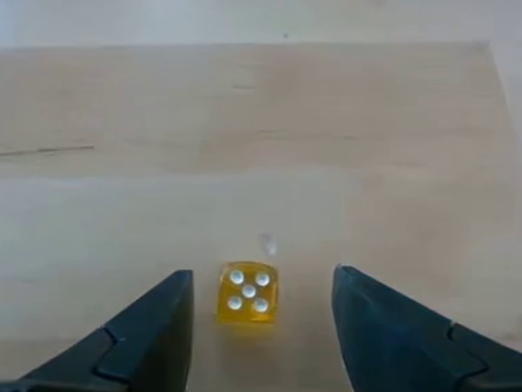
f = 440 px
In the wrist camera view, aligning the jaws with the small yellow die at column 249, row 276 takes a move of 0.6 centimeters to the left and 0.3 centimeters up.
